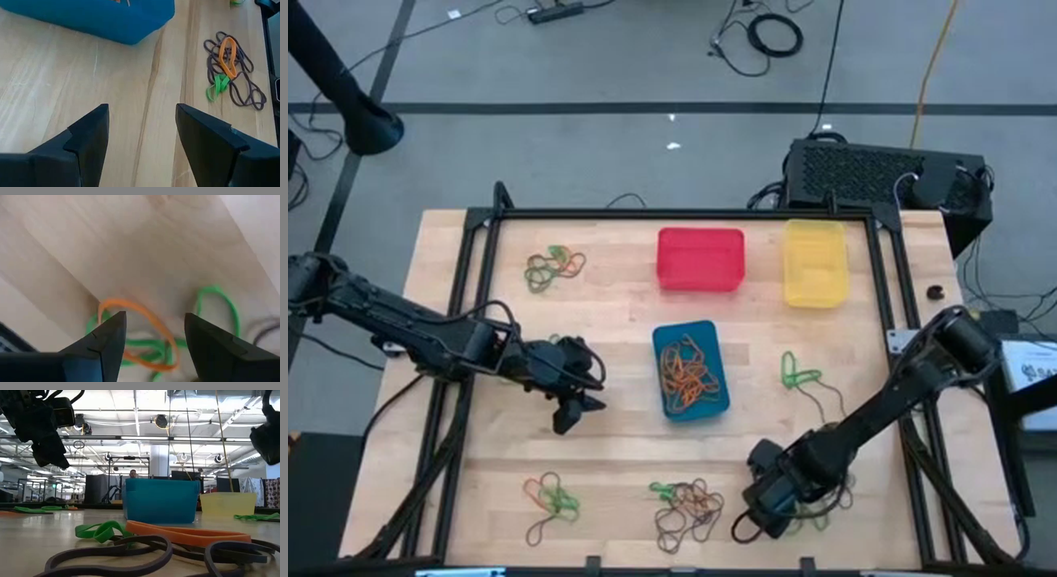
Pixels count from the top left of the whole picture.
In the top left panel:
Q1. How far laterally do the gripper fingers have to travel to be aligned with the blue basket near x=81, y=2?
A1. Best guess: 4.9 centimetres left.

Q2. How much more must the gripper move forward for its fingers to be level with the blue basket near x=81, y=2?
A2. Roughly 9.0 centimetres.

